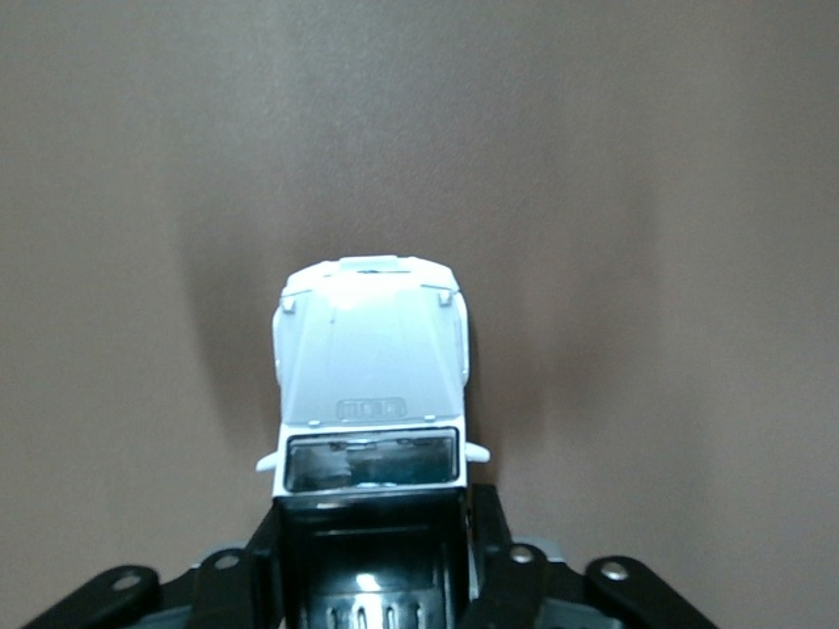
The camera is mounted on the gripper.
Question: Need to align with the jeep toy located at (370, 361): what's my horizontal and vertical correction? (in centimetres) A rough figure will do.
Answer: Correction is 0 cm left and 6 cm up.

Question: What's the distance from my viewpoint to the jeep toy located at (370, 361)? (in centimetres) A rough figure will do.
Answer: 13 cm, roughly.

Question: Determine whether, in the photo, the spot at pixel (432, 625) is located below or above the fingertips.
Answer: The spot at pixel (432, 625) appears below the fingertips in the photo.

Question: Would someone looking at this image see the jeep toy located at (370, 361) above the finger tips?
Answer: Yes.

